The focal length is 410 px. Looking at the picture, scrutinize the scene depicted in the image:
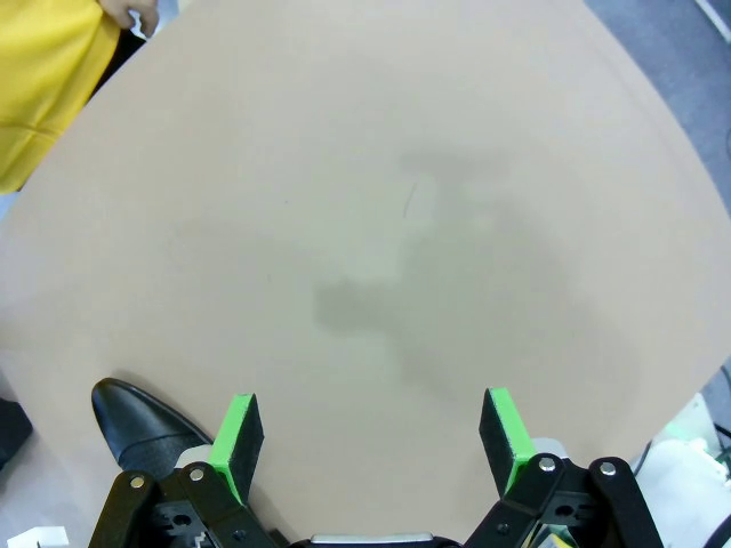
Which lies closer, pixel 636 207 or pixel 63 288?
pixel 636 207

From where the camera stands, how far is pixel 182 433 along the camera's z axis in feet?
1.009

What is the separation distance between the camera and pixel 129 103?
31.2cm

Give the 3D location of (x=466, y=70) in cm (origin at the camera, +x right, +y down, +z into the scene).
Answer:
(8.0, -16.9, 29.5)

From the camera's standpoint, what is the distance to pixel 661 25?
1092 millimetres

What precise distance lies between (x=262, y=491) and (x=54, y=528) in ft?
1.121

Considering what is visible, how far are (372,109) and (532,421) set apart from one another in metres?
0.283

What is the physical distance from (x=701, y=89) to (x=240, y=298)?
5.848 ft

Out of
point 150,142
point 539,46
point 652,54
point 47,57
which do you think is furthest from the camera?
point 652,54

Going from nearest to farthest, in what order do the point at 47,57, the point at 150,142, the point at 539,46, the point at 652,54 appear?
the point at 539,46 < the point at 150,142 < the point at 47,57 < the point at 652,54

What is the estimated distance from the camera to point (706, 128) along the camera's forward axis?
111.0 cm

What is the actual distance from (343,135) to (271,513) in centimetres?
33.2

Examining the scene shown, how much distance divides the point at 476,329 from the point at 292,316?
0.142m

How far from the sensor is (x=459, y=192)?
0.994ft

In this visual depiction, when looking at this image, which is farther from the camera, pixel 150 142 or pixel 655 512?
pixel 655 512

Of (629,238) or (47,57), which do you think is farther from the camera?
(47,57)

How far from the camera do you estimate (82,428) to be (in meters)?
0.339

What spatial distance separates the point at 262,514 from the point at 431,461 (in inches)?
6.46

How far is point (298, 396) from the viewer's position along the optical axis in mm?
322

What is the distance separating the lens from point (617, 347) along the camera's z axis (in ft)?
0.999

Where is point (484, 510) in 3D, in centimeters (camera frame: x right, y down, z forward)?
(10.6, 20.4, 32.1)

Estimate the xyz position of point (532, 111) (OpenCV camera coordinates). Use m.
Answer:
(0.133, -0.136, 0.294)

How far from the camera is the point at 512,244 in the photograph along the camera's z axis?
30.4 cm
